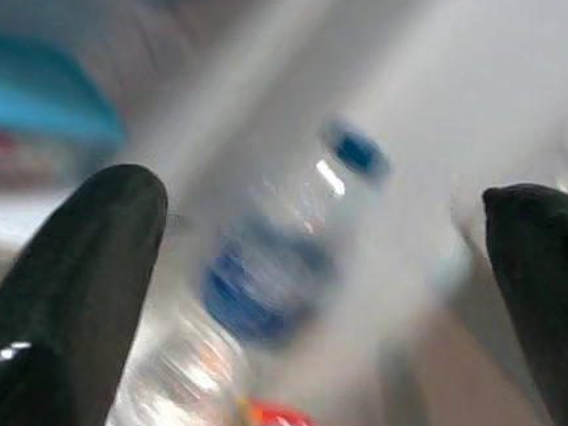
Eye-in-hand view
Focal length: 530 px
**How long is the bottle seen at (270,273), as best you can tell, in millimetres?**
124 millimetres.

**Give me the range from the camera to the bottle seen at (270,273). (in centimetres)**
27.5 centimetres.

